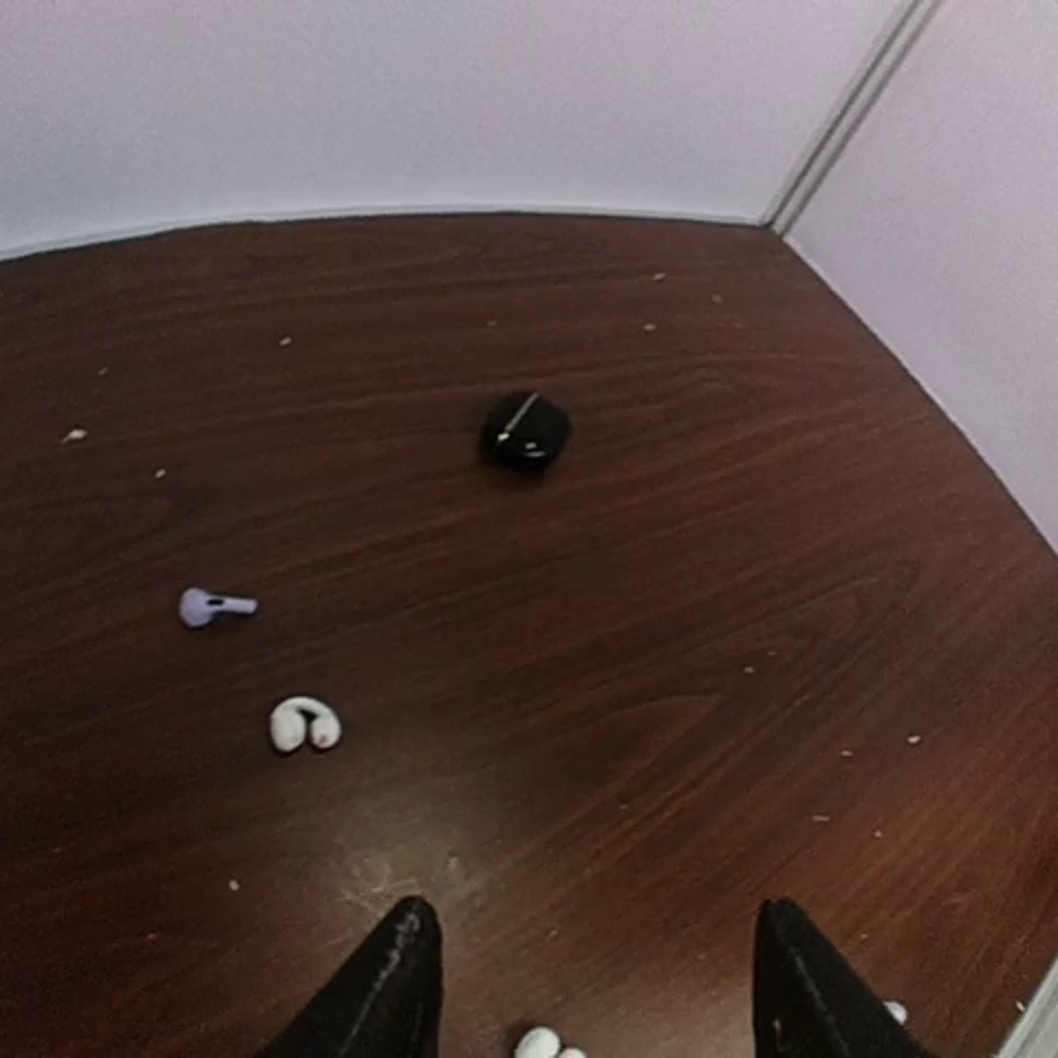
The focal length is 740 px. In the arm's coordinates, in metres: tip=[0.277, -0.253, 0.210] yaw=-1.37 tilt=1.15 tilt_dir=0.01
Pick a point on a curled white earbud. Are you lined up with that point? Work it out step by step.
Curled white earbud: pixel (298, 717)
Going straight down, the gripper lands at: (392, 1005)
Gap right in the picture ≈ -0.053 m
Gap up in the picture ≈ 0.107 m
Picture right, in the arm's axes = (cos(yaw), sin(yaw)) = (cos(-1.37), sin(-1.37)) = (0.199, -0.980)
Picture up, in the arm's axes = (-sin(yaw), cos(yaw)) = (0.980, 0.199)
Move = gap right × picture right + gap up × picture up = -0.053 × (0.199, -0.980) + 0.107 × (0.980, 0.199) = (0.094, 0.073) m
Goal = tip + move = (0.277, -0.253) + (0.094, 0.073) = (0.371, -0.180) m
Length of the move = √(0.094² + 0.073²) = 0.119 m
Lined up (within 0.02 m)? 0.119 ≥ 0.02, so no
